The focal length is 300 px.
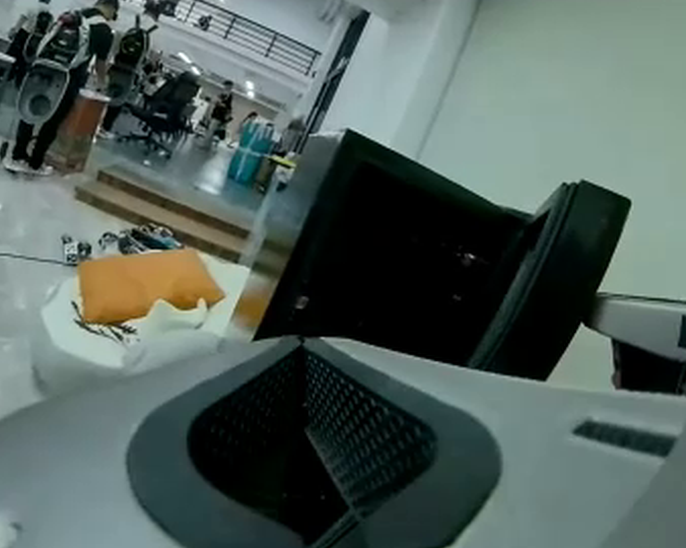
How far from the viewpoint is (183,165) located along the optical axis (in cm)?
321.5

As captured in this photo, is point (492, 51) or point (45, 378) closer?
point (45, 378)

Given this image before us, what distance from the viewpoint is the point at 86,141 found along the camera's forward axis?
6.400ft

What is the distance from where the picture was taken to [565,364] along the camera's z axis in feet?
2.760

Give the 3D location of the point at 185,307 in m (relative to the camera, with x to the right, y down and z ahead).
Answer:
(-0.572, 0.146, 1.070)

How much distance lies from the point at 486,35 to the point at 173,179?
2.880m

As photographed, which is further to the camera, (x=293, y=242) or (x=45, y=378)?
(x=45, y=378)

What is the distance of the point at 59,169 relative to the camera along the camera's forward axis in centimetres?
183.7

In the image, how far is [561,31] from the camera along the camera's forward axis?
3.109 feet

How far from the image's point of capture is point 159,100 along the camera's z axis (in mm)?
2791

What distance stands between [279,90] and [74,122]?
5.880m

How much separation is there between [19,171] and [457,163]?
116.78 inches

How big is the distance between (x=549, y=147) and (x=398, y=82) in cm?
130.3

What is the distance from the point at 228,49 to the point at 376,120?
6215 millimetres

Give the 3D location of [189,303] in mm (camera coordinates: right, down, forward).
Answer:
(-560, 130, 1079)

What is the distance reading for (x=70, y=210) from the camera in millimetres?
1595

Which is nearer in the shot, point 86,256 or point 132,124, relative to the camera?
point 86,256

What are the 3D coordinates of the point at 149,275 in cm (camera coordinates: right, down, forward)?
(-74.0, 3.6, 106.6)

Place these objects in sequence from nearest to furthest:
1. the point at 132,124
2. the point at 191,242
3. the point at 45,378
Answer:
the point at 45,378 → the point at 191,242 → the point at 132,124

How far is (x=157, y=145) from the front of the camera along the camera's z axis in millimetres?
3007

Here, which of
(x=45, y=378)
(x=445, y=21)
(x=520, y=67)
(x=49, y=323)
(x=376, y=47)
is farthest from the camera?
(x=376, y=47)

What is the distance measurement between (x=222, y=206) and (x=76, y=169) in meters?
1.404

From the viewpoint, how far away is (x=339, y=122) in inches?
117.35
